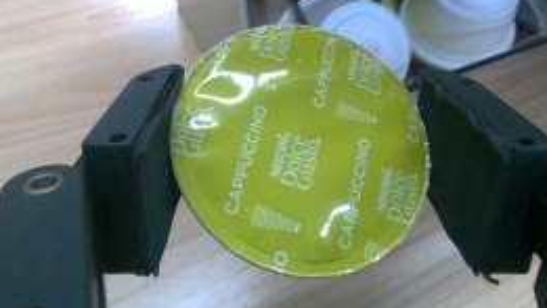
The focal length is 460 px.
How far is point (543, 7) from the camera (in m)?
0.207
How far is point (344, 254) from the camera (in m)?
0.078
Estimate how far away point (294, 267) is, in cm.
7.7
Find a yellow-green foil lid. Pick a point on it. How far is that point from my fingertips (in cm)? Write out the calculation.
Where the fingertips would meet: pixel (313, 117), depth ≈ 11.2 cm
Yellow-green foil lid: pixel (300, 156), depth ≈ 8.1 cm
Ahead = object depth − fingertip depth = 8.1 − 11.2 = -3.1 cm
Right of the fingertips ≈ -0.5 cm
Down from the fingertips ≈ 0.6 cm
Total distance = √(ahead² + right² + down²) = √((-3.1)² + (-0.5)² + 0.6²) = 3.2 cm
